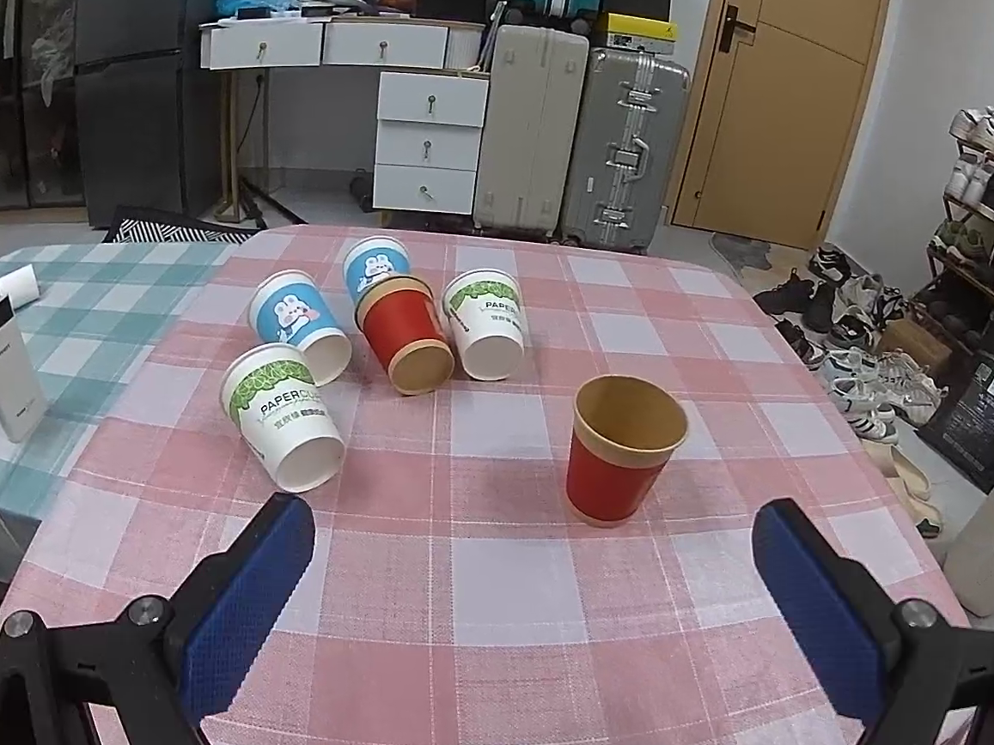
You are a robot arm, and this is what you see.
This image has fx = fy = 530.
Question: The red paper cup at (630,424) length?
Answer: about 10.0 centimeters

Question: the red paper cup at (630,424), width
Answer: about 6.1 centimeters

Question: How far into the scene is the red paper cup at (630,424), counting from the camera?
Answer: about 35.9 centimeters

